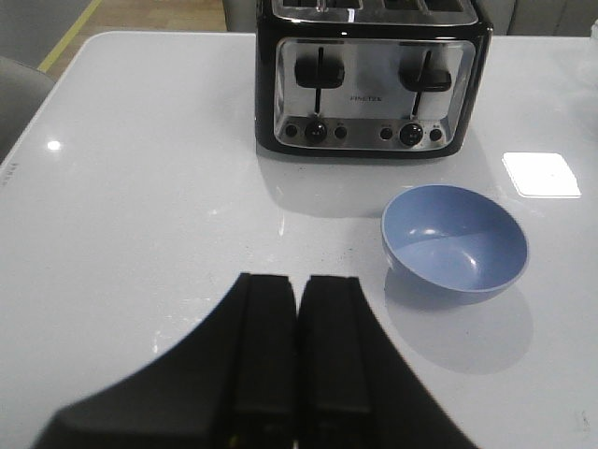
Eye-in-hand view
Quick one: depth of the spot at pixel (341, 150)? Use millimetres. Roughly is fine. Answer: ~565 millimetres
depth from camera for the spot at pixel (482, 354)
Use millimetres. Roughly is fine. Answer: ~405 millimetres
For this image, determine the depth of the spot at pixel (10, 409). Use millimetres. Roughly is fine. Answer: ~365 millimetres
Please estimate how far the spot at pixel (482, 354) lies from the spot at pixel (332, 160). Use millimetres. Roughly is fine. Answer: ~290 millimetres
